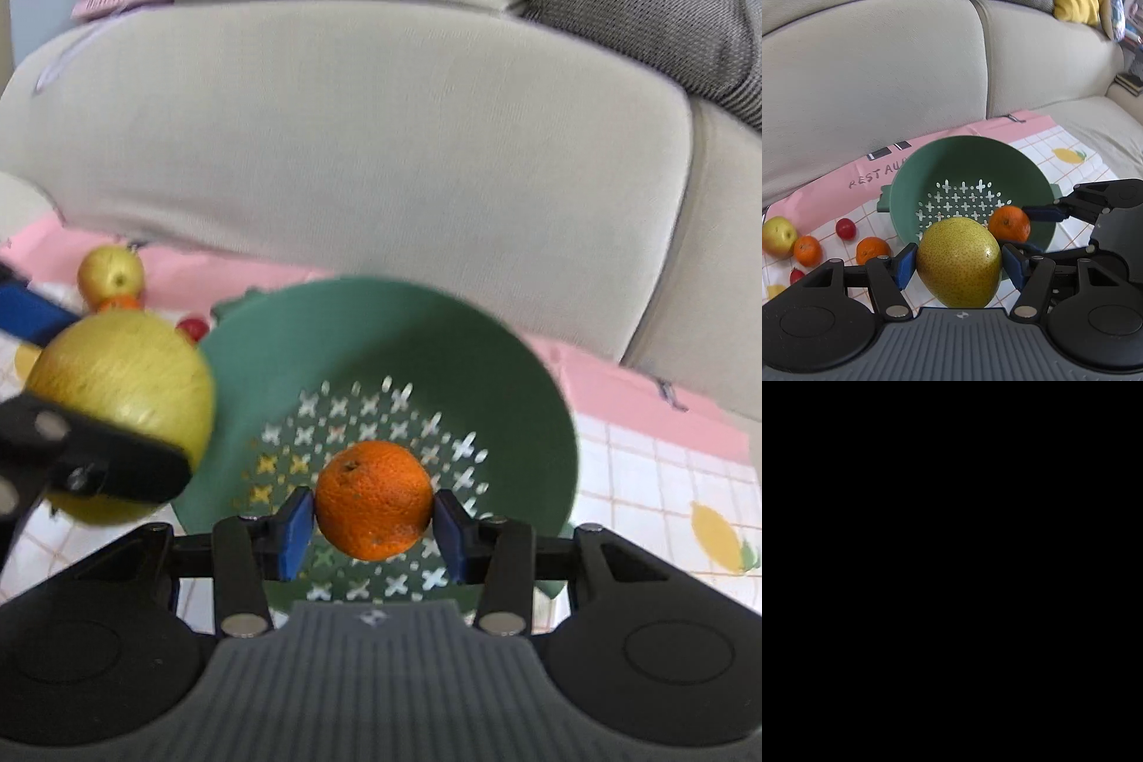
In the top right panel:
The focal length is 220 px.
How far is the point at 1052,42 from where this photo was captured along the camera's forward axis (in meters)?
0.488

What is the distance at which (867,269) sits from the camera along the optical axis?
0.288ft

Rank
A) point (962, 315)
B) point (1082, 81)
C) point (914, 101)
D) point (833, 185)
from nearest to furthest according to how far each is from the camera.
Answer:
point (962, 315)
point (833, 185)
point (914, 101)
point (1082, 81)

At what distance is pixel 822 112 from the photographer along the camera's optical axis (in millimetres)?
309

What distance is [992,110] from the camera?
0.519 meters

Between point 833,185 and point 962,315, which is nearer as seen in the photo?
point 962,315

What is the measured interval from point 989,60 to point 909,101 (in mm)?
214

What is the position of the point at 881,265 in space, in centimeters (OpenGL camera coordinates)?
(-3.3, -3.4, -9.2)

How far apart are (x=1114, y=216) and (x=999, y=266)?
0.323 ft

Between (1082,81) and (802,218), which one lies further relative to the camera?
(1082,81)

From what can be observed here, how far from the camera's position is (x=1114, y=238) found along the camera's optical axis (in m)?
0.115

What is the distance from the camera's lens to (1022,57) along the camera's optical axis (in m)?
0.466

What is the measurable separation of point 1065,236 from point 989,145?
0.184 m

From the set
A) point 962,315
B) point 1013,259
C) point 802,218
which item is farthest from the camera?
point 802,218

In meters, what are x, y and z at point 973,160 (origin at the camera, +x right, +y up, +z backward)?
(0.029, 0.042, -0.295)

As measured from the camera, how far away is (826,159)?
1.158ft

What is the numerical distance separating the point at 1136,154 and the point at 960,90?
0.527m

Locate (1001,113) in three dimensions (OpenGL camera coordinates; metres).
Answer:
(0.124, 0.201, -0.532)

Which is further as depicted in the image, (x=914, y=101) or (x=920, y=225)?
(x=914, y=101)

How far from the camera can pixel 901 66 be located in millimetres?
345

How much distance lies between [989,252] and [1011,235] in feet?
0.288

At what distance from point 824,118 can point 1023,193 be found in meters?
0.346

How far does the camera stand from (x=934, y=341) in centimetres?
4.8
